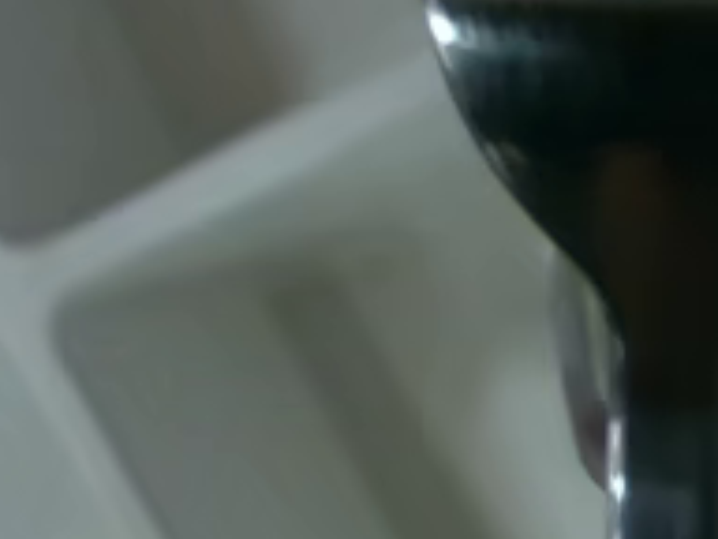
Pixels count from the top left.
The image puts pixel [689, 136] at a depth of 0.077 m.
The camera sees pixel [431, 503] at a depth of 0.216 m.
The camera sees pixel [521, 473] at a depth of 0.210 m.
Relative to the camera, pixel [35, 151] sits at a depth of 0.190 m.
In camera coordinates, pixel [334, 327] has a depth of 0.216 m.
